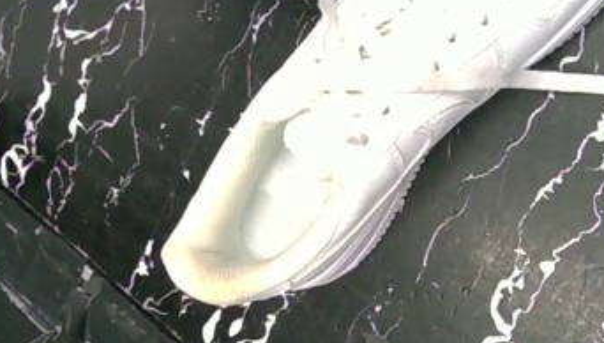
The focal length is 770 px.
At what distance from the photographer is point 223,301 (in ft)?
1.120

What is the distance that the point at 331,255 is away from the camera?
0.356 m

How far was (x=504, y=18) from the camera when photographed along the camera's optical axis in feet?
1.016

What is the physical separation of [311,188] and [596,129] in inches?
5.27

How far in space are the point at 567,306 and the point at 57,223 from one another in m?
0.342

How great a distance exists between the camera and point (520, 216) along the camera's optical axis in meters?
0.386

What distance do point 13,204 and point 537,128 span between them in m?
0.372

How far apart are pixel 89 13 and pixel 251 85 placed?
133 millimetres

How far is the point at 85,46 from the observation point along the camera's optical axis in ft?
1.668

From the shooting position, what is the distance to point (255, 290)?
0.345 m

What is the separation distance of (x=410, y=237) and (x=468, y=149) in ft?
0.182

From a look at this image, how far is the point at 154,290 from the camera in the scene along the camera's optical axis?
19.59 inches

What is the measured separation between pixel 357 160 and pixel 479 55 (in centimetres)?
6.2

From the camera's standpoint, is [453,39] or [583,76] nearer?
[453,39]

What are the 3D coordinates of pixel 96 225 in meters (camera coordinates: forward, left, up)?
(0.516, 0.141, -0.037)

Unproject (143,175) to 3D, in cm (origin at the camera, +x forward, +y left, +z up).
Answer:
(49.4, 10.3, -0.3)

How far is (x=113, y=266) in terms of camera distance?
51.2 cm

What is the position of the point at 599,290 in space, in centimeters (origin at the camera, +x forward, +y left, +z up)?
(37.1, -14.1, -5.7)

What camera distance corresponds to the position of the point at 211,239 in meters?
0.362
